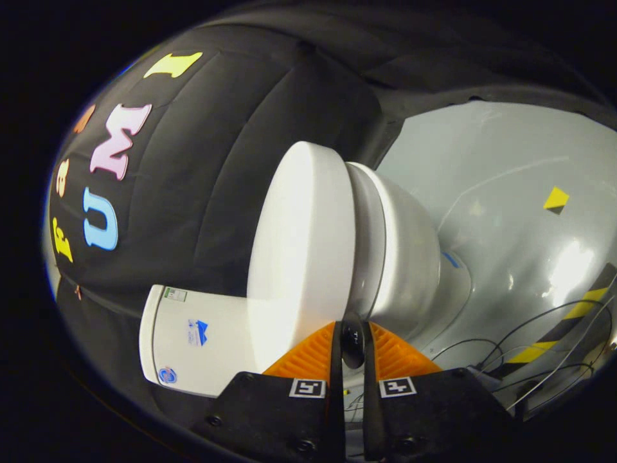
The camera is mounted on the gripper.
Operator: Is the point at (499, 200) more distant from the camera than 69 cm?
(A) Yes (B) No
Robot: B
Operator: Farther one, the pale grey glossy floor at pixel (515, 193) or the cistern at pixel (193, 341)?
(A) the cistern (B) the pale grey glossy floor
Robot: A
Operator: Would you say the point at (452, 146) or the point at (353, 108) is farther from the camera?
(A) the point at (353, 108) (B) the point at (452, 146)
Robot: A
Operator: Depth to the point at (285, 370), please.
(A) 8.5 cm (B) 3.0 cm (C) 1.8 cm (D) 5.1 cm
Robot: A
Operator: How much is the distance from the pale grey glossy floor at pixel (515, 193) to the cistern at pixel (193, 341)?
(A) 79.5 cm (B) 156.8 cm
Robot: A
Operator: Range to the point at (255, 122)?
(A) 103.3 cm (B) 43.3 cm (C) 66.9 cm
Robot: C
